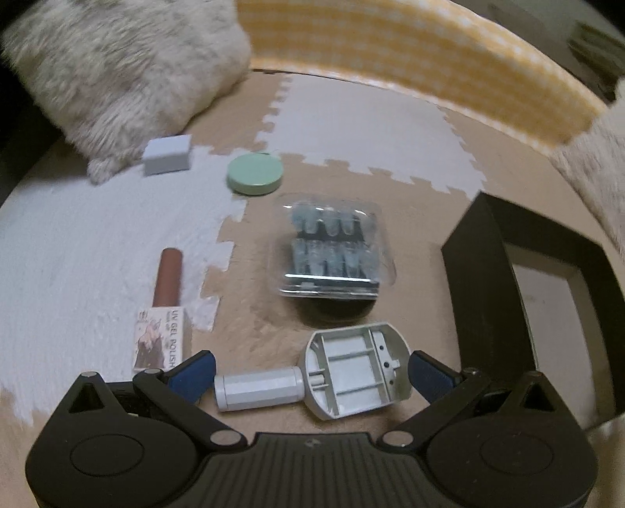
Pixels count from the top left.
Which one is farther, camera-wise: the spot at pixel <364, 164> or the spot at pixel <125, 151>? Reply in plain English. For the spot at pixel <364, 164> versus the spot at pixel <125, 151>, the deeper object is the spot at pixel <364, 164>.
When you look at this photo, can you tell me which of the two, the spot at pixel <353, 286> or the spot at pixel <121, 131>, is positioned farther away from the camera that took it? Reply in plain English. Comparing the spot at pixel <353, 286> with the spot at pixel <121, 131>, the object at greater depth is the spot at pixel <121, 131>.
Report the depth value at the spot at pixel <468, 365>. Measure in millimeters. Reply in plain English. Seen from the camera, the spot at pixel <468, 365> lies at a depth of 172 millimetres.
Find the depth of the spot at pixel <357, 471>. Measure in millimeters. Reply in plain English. The z-distance from the camera to the spot at pixel <357, 471> is 50 millimetres.
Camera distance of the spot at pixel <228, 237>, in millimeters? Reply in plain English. The distance between the lens and the spot at pixel <228, 237> is 213 millimetres.
